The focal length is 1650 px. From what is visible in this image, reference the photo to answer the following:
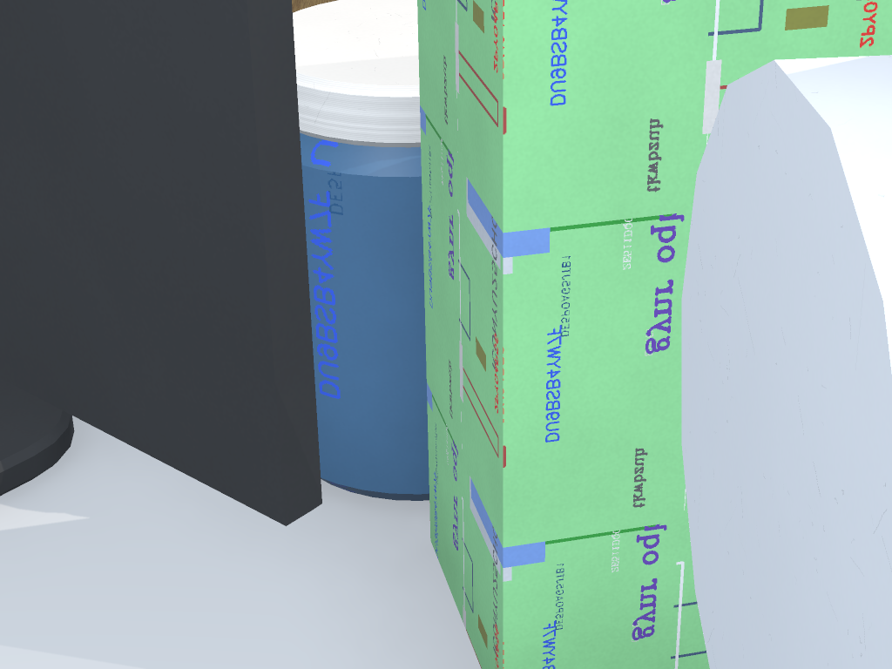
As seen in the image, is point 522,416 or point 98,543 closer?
point 522,416

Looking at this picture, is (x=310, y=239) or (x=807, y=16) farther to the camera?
(x=310, y=239)

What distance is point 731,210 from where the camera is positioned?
0.719 feet

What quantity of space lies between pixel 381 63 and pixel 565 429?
113mm

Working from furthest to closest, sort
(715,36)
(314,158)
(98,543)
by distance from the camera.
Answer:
1. (98,543)
2. (314,158)
3. (715,36)

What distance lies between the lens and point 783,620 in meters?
0.203

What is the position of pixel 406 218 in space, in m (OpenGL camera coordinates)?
(-0.009, 0.027, -0.382)

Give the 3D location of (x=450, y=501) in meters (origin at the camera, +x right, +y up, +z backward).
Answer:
(0.001, -0.038, -0.376)

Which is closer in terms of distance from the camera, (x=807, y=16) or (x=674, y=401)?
(x=807, y=16)

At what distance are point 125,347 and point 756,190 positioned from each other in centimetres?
10.9

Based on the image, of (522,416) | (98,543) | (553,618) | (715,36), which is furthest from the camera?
(98,543)

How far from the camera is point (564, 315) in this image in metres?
0.306

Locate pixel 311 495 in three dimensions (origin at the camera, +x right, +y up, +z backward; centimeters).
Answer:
(-2.1, -2.5, -25.6)

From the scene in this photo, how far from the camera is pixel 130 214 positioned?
250mm

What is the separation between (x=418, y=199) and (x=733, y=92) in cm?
17.0

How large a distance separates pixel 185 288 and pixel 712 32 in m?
0.105

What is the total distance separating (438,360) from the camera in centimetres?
37.0

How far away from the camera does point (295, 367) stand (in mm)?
244

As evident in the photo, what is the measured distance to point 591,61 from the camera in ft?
0.933

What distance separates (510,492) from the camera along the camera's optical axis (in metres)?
0.322

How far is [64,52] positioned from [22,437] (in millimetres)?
211

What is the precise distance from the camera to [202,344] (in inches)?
9.84

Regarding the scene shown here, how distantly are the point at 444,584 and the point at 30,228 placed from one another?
0.160m
